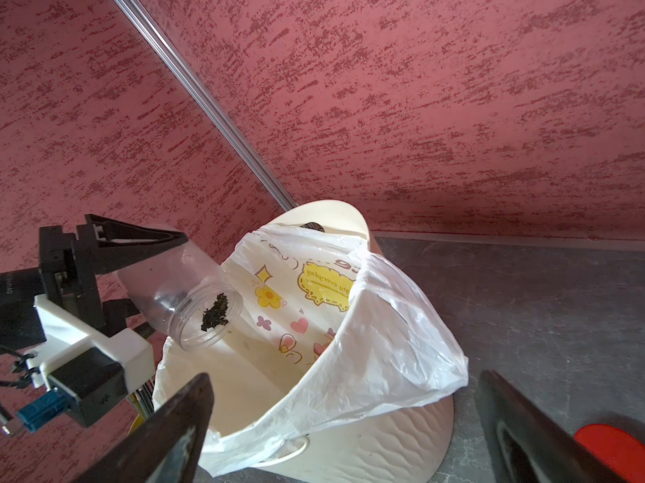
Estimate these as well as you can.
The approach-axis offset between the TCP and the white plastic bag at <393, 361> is 3.0 inches.
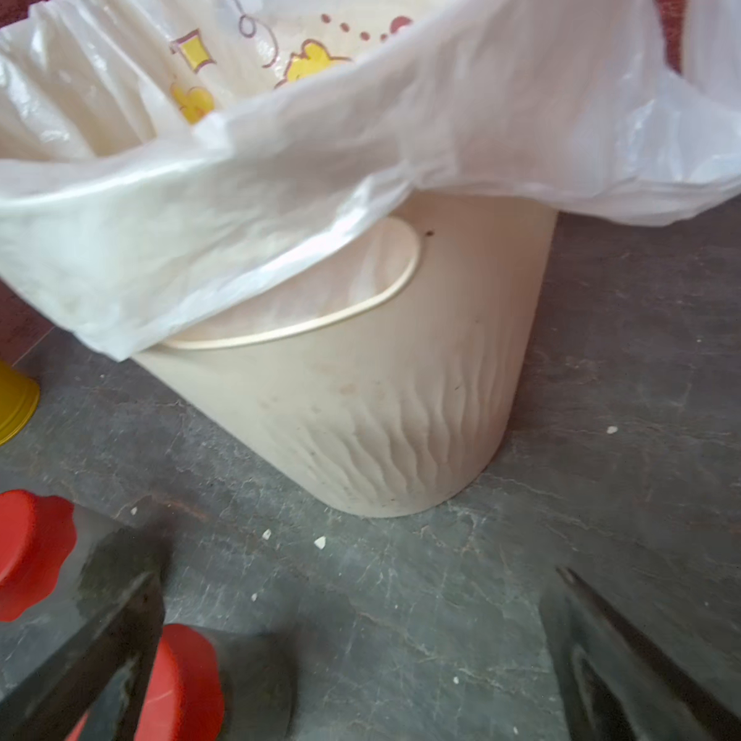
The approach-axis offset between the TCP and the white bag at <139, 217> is 1.3 inches.
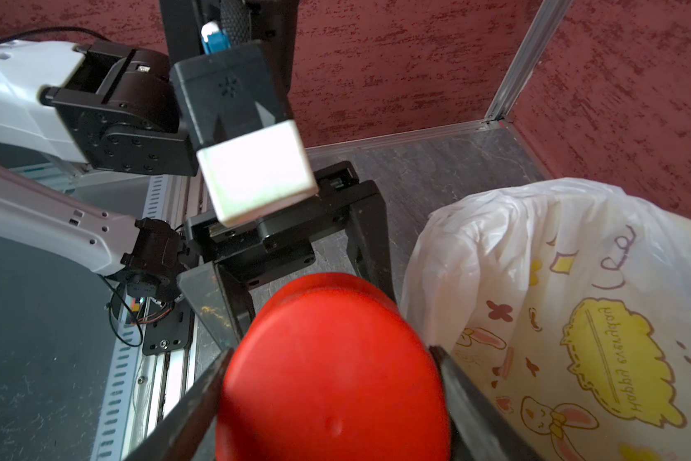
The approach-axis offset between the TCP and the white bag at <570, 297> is 4.7 inches.
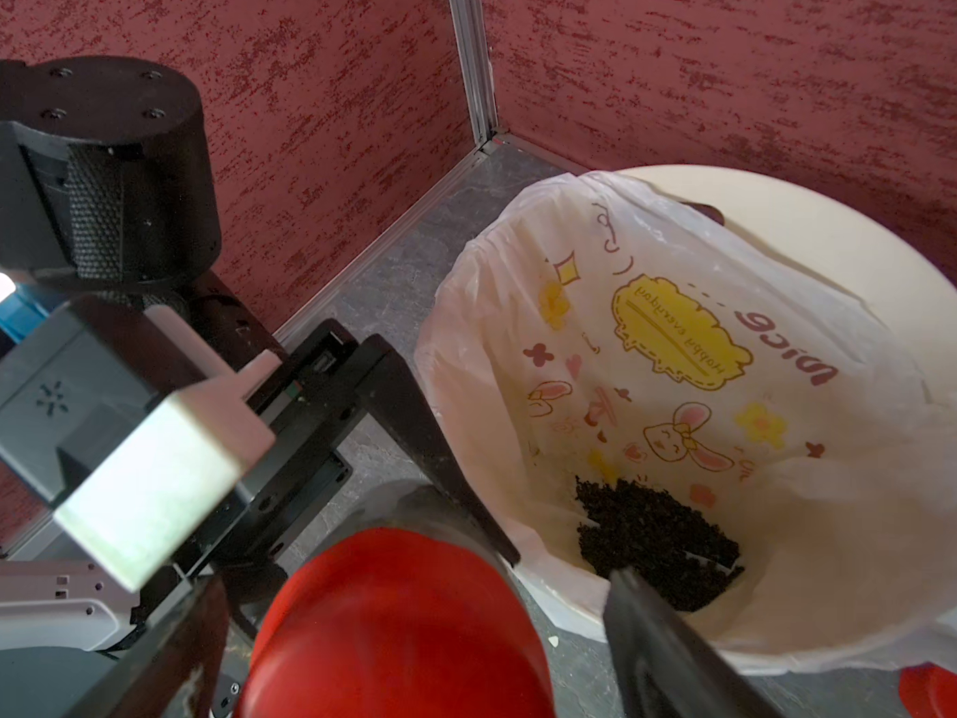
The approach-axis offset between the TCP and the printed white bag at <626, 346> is 10.3 inches.
